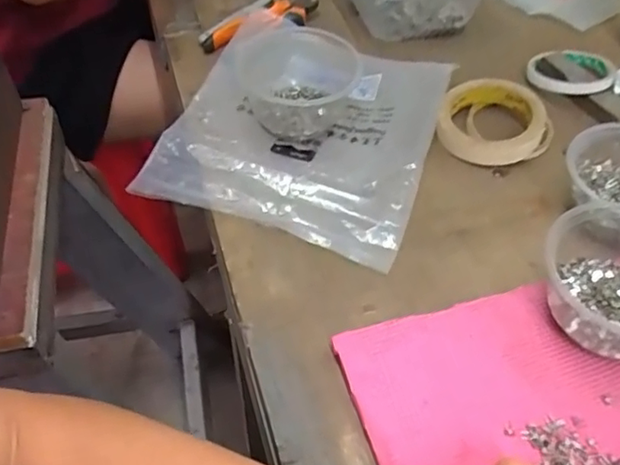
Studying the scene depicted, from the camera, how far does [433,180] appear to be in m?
0.546

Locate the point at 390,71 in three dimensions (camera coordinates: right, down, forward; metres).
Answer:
(0.085, -0.170, 0.631)

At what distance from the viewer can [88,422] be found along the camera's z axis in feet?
1.109

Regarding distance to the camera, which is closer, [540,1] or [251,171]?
[251,171]

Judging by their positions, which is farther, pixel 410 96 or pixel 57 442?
pixel 410 96

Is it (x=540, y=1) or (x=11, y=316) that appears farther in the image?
(x=540, y=1)

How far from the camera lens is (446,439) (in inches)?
15.25

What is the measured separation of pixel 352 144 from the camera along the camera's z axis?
0.568m

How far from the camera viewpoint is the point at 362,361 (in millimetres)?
414

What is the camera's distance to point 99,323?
103.9cm

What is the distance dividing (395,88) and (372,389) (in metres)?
0.326

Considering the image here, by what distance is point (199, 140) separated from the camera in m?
0.568

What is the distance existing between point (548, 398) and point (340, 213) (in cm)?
21.4

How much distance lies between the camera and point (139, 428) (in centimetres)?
33.9

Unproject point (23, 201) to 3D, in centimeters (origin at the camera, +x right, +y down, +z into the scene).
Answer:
(-26.6, -2.9, 55.5)

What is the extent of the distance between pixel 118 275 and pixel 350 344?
0.556 metres

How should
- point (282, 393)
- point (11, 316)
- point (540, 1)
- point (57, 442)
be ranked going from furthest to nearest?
point (540, 1), point (11, 316), point (282, 393), point (57, 442)

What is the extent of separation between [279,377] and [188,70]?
36.4 centimetres

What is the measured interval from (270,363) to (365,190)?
18.2cm

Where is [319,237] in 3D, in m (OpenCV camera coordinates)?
(0.008, 0.004, 0.488)

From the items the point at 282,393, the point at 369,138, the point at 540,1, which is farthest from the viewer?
the point at 540,1

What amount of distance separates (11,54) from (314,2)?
0.414 metres

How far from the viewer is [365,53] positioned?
67.2 centimetres
